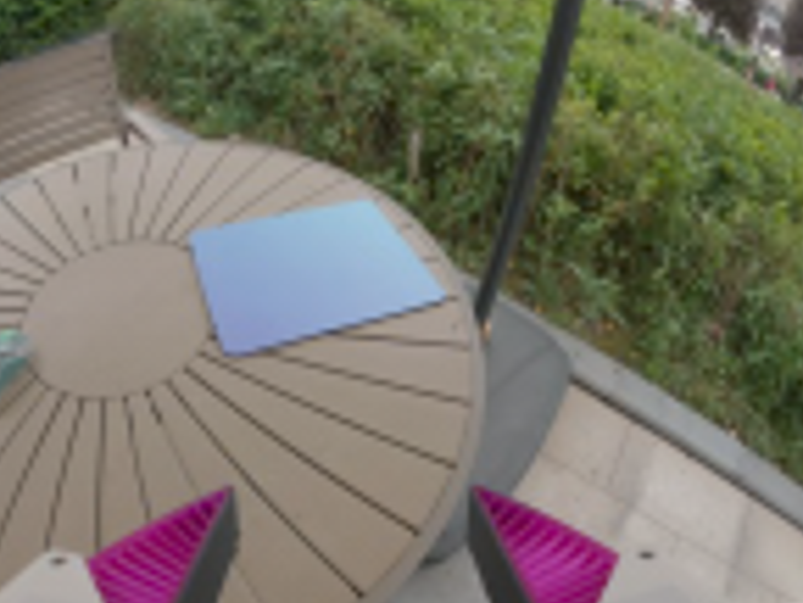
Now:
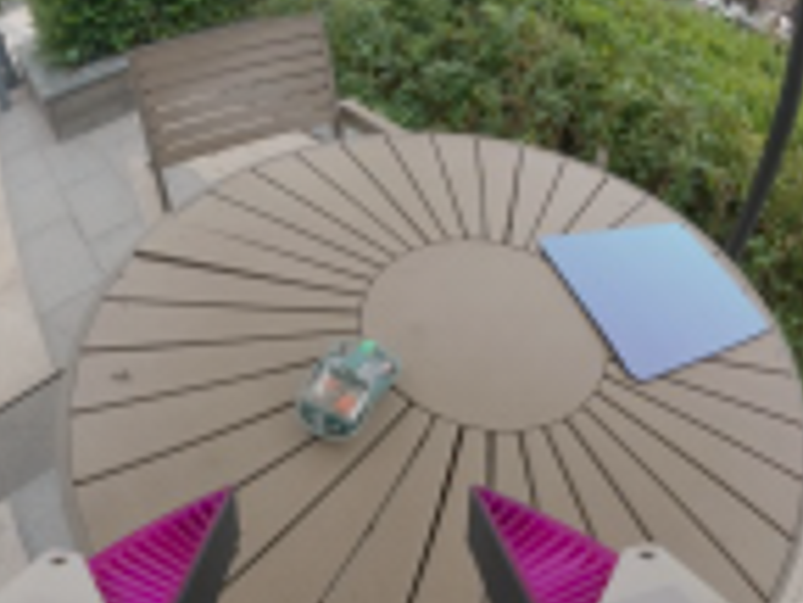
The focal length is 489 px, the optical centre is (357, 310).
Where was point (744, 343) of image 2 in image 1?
[398, 315]
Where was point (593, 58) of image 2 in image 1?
[416, 42]
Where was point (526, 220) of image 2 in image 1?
[192, 216]
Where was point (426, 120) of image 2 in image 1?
[256, 116]
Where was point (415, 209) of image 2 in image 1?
[99, 218]
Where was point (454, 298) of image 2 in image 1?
[95, 293]
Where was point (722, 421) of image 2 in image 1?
[326, 395]
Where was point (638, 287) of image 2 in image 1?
[275, 268]
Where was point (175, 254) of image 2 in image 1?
out of view
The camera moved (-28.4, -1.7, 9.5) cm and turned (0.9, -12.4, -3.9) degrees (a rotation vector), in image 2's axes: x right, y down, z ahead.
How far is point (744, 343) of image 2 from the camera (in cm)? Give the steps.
Match in image 1: (398, 315)
Lens distortion: too large to triangulate
Depth by eye ≈ 42.5 cm
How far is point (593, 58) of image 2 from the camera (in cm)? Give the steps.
Match in image 1: (416, 42)
Lens distortion: too large to triangulate
Depth by eye ≈ 166.7 cm
